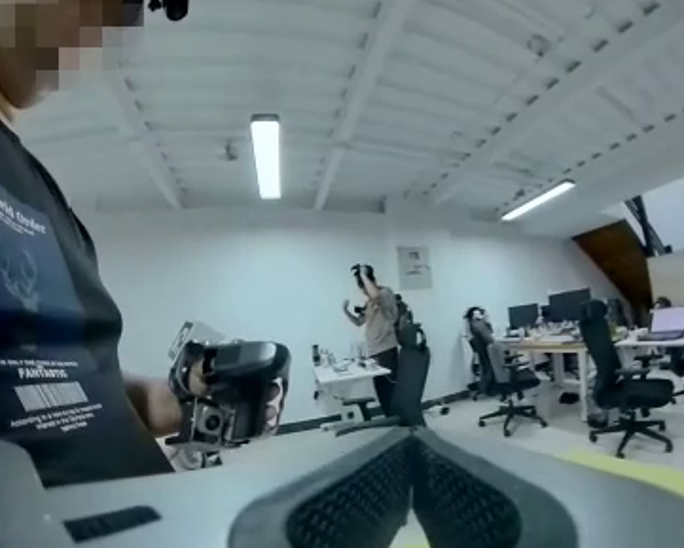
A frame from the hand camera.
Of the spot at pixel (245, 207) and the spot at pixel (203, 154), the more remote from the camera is the spot at pixel (245, 207).
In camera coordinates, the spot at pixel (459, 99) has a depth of 210 cm.
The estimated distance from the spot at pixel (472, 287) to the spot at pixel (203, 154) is 381 cm.
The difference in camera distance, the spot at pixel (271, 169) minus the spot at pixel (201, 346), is 211 cm.
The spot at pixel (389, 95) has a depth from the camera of 214 cm.
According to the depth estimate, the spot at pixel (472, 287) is 393 cm from the camera.
